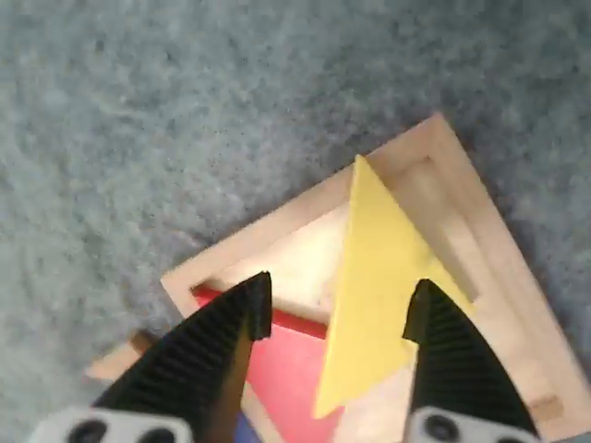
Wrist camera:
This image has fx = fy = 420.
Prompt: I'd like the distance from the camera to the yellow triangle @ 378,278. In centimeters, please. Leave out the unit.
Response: 14.7

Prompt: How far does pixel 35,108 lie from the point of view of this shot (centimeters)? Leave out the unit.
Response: 18.0

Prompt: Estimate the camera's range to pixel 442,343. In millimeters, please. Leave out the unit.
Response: 97

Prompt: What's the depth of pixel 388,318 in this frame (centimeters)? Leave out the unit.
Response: 15.2

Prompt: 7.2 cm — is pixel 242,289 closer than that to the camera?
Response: no

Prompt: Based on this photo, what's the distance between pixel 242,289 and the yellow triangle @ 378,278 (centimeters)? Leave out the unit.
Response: 5.4

